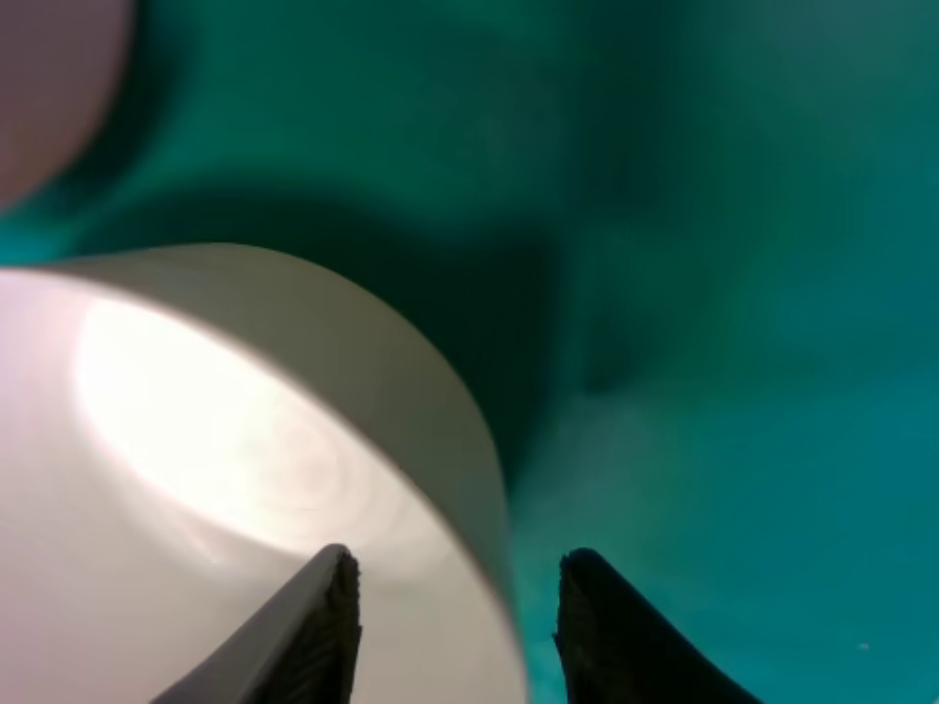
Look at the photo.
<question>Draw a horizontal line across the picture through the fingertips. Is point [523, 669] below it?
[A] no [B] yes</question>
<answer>[B]</answer>
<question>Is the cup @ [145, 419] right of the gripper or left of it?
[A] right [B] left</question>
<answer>[B]</answer>
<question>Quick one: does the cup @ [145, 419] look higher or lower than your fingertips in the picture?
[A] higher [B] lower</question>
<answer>[A]</answer>
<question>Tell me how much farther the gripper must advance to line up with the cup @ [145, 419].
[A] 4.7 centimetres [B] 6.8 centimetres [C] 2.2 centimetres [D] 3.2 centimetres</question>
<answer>[A]</answer>
